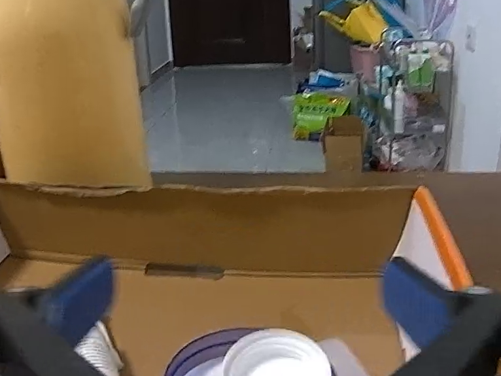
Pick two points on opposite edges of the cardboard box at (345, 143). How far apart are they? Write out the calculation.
True span ≈ 17.6 cm
Edge pixels: (322, 143), (363, 143)
Span in the image = 363 - 322 = 41 px
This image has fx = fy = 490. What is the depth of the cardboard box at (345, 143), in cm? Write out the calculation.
Distance from the camera = focal length * true span / span in the image = 490 * 17.6 / 41 = 210.3 cm
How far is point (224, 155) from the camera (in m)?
2.727
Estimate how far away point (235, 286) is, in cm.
32.7
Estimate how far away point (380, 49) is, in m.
2.133
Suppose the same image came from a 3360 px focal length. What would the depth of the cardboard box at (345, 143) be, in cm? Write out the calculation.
Distance from the camera = focal length * true span / span in the image = 3360 * 17.6 / 41 = 1442.3 cm
